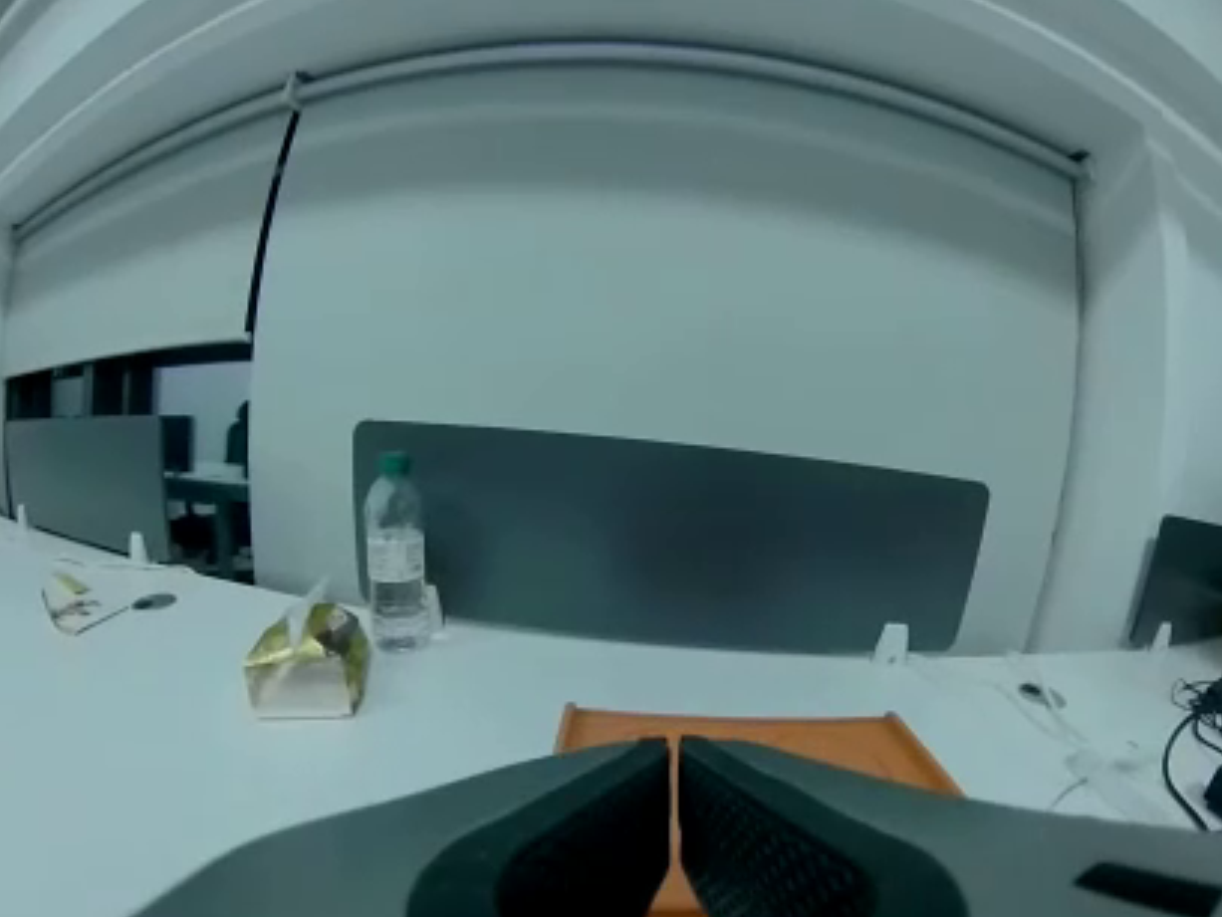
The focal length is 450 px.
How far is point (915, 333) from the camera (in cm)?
75.7
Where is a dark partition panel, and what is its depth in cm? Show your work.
Location: (661, 536)
Edge pixels: (653, 643), (672, 444)
Size in pixels = sqrt((672 - 653)^2 + (643 - 444)^2) = 200 px
Physical size ≈ 25.4 cm
Depth = focal length * physical size / size in pixels = 450 * 25.4 / 200 = 57.1 cm
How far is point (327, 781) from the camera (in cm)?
27.2
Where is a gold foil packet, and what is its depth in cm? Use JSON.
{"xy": [306, 664], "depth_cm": 32.9}
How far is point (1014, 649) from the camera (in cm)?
87.2
